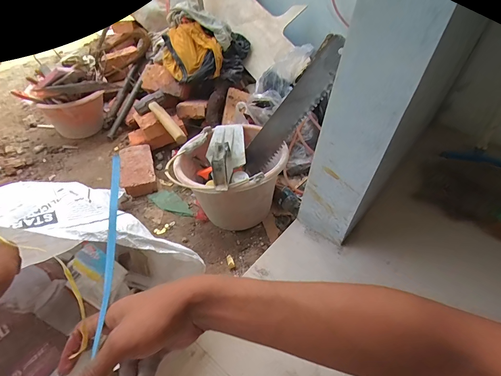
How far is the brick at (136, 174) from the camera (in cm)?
94.5
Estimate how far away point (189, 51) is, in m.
0.992
